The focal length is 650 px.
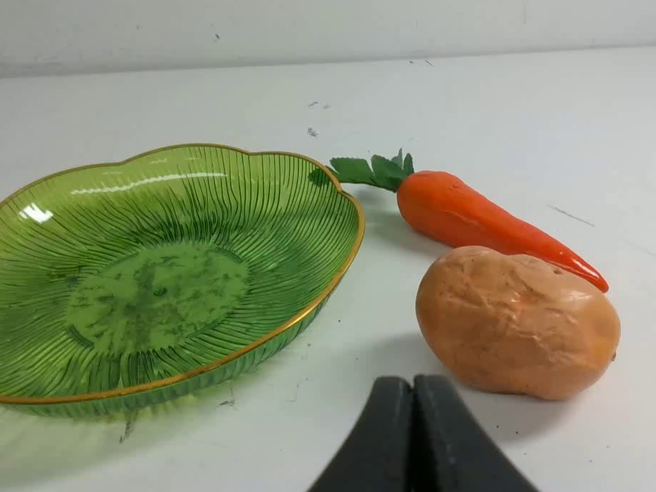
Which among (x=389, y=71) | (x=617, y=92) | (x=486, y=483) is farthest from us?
(x=389, y=71)

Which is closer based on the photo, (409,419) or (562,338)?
(409,419)

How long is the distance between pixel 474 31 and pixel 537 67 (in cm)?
8.6

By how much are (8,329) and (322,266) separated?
6.99 inches

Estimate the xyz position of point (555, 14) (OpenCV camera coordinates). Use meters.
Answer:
(0.253, -0.259, 0.712)

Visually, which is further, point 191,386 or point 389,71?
point 389,71

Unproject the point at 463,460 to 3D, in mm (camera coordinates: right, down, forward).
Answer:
(18, 28, 83)

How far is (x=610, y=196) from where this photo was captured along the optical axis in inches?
17.87

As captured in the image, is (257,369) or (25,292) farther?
(25,292)

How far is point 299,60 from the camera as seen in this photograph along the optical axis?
2.530 ft

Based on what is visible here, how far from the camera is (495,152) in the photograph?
53.0 cm

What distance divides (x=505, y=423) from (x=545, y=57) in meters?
0.544

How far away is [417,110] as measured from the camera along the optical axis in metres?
0.620

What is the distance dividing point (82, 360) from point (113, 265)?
0.091 metres

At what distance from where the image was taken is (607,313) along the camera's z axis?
278 mm

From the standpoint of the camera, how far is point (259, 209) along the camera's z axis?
1.509 ft

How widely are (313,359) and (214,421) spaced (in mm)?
59

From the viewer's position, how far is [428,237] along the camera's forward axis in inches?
17.06

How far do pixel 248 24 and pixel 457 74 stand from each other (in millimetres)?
243

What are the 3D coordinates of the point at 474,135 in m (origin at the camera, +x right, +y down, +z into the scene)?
(0.129, -0.098, 0.564)

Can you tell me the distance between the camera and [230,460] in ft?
0.969

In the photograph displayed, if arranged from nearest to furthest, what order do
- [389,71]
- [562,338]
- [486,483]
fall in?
1. [486,483]
2. [562,338]
3. [389,71]

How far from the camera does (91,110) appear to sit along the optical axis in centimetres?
69.3
